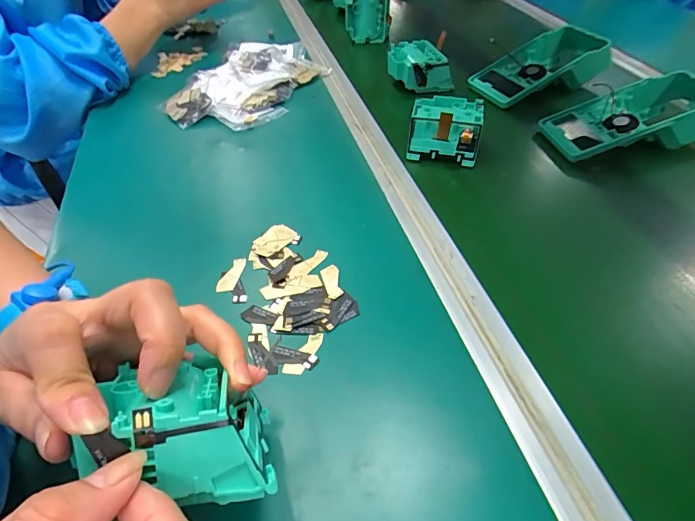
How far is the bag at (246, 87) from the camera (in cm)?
54.5
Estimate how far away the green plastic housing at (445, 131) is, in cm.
43.9
